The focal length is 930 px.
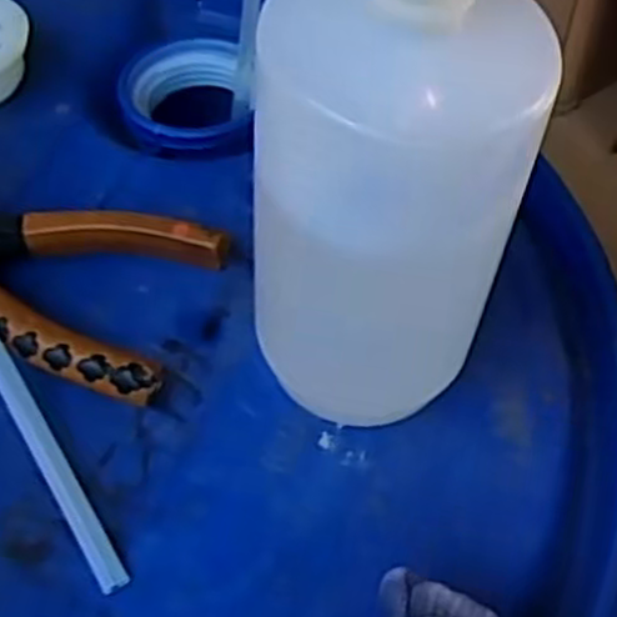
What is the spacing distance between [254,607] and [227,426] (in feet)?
0.240

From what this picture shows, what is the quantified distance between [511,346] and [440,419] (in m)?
0.049

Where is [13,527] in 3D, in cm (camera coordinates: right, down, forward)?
(-10.9, 8.2, 35.9)

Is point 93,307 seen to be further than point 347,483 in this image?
Yes

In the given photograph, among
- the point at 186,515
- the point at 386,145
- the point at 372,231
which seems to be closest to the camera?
the point at 386,145

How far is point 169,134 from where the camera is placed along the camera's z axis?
1.608ft

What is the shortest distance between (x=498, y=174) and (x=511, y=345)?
0.531 ft

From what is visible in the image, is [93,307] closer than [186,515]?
No

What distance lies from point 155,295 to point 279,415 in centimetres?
8.4

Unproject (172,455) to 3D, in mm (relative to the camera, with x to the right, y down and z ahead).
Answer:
(-53, 58, 375)

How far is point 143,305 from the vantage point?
41.9 cm

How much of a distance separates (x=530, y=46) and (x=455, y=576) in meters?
0.199

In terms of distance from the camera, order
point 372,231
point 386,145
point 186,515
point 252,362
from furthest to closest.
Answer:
point 252,362 → point 186,515 → point 372,231 → point 386,145

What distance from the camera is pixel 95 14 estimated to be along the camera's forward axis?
55.1cm

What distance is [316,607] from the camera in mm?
346

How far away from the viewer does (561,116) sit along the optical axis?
1.101 metres

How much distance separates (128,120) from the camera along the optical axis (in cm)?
49.7

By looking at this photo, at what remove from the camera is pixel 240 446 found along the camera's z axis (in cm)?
37.8

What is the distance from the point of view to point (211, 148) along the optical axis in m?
0.496

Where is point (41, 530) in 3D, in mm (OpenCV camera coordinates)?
(-99, 82, 358)

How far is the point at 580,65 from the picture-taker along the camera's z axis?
1109mm

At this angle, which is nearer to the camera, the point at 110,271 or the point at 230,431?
the point at 230,431

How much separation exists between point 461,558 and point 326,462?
2.55 inches
